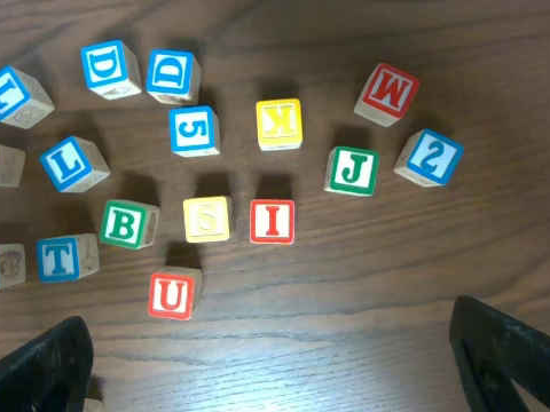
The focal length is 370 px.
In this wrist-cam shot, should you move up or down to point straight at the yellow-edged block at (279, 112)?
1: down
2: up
2
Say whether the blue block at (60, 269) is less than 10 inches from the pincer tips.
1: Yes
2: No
1
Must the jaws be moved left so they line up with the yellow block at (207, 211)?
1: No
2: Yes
2
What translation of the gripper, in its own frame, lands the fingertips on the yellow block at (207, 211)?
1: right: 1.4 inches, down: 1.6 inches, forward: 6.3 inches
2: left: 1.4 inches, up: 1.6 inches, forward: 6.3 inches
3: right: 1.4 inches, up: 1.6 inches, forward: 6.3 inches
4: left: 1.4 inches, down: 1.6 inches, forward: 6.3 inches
4
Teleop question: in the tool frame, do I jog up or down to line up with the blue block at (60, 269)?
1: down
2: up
1
